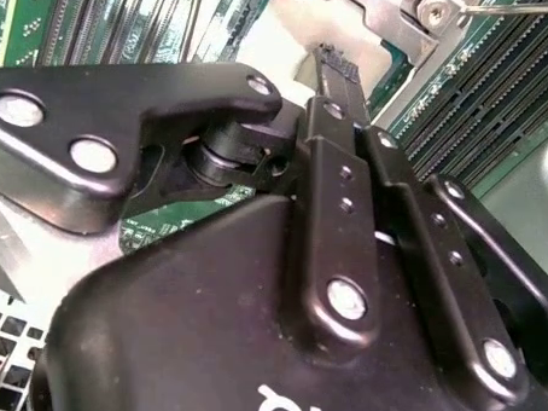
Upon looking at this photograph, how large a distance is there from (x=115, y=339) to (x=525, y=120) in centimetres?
16.4

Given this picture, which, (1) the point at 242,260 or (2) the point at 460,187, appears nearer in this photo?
(1) the point at 242,260

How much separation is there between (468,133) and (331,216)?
117 millimetres

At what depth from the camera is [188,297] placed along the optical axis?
0.195 ft

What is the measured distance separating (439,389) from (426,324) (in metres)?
0.012

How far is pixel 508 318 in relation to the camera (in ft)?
0.314

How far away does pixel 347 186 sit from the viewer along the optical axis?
0.283 feet

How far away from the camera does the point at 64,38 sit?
153mm

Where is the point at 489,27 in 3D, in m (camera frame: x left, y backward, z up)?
(-0.067, -0.152, 0.055)

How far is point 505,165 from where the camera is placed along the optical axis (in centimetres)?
18.2

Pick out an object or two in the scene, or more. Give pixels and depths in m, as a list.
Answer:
- bright cpu (275, 39): 0.148 m

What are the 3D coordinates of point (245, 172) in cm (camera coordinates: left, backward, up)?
(0.6, -10.8, 0.7)

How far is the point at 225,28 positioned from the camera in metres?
0.150

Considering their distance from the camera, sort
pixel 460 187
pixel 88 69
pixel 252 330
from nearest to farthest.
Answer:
pixel 252 330 → pixel 88 69 → pixel 460 187

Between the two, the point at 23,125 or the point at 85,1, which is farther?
the point at 85,1

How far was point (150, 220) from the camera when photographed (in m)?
0.199

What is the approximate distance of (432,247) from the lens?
82 mm

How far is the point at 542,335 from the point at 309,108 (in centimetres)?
6.7
